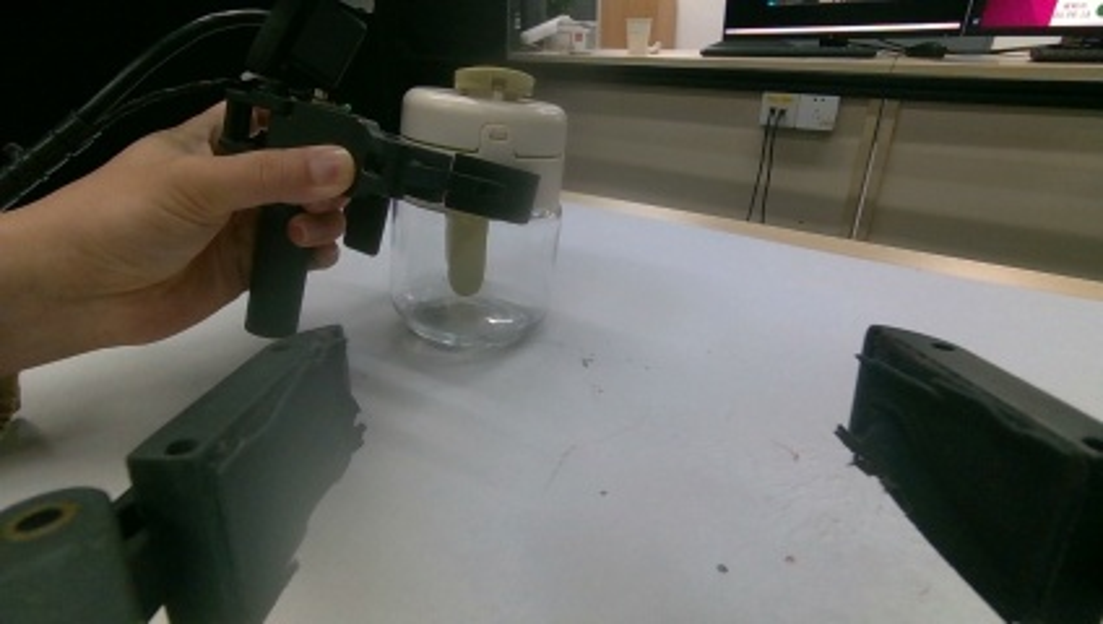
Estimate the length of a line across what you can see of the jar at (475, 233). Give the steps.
Real span ≈ 13.1 cm
Edge pixels: (464, 348), (491, 68)
Span in pixels = sqrt((491 - 464)^2 + (348 - 68)^2) = 281 px
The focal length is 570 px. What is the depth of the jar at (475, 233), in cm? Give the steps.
Distance = focal length * real span / span in pixels = 570 * 13.1 / 281 = 26.6 cm
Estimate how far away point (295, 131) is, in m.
0.213
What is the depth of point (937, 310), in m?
0.324
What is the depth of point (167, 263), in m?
0.211
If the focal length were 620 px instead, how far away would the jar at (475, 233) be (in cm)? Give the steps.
Distance = focal length * real span / span in pixels = 620 * 13.1 / 281 = 28.9 cm
